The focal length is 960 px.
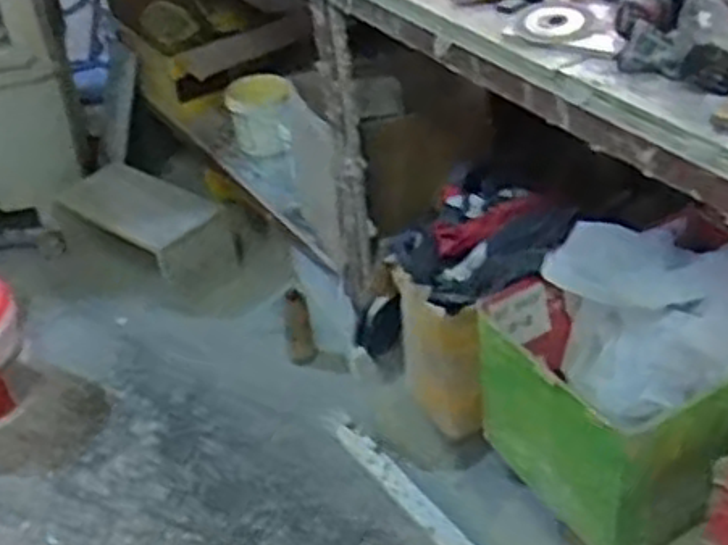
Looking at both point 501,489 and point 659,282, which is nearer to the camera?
point 659,282

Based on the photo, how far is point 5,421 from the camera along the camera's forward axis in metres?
2.109

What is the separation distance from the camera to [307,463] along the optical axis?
204.1cm

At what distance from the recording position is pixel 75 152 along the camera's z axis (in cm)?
278.9

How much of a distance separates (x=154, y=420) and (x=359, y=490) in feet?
1.750

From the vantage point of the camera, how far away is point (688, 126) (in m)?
0.994

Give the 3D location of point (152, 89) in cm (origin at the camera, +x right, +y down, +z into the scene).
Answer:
(-58.9, -51.1, 269.2)

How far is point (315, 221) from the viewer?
6.922 feet

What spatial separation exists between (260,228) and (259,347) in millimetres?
477

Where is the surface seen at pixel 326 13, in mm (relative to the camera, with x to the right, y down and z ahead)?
(-60, -426, 1580)

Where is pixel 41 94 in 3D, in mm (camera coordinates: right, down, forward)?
(-875, -484, 2625)

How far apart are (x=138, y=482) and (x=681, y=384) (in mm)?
1205

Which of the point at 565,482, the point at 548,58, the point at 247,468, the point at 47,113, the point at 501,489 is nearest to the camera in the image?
the point at 548,58

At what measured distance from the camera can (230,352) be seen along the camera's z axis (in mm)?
2358

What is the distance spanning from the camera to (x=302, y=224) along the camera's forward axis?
2.205 meters

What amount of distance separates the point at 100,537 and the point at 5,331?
51.4cm

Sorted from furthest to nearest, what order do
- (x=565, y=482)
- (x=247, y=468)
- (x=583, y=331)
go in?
(x=247, y=468) > (x=583, y=331) > (x=565, y=482)

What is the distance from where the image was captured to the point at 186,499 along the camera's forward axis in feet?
6.561

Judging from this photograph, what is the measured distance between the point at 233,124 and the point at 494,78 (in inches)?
54.39

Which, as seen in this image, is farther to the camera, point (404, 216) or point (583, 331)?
point (404, 216)

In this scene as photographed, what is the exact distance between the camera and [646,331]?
134.9 centimetres

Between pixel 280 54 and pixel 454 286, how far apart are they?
3.707 ft

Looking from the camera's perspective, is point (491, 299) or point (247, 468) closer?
point (491, 299)
